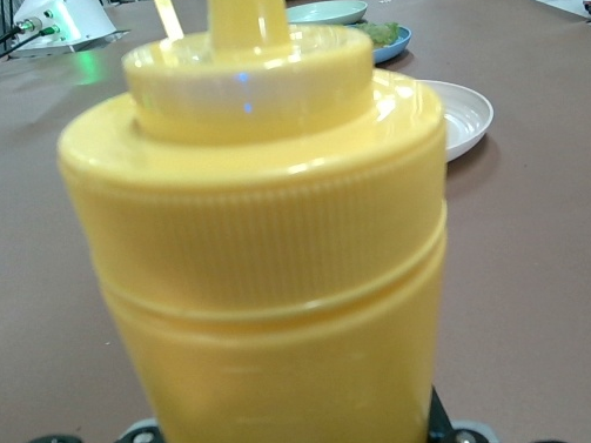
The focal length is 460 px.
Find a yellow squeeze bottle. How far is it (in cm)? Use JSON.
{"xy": [272, 240], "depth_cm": 5.7}
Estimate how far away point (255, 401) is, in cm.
6.8
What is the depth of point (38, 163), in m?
0.494
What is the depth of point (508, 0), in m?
0.950
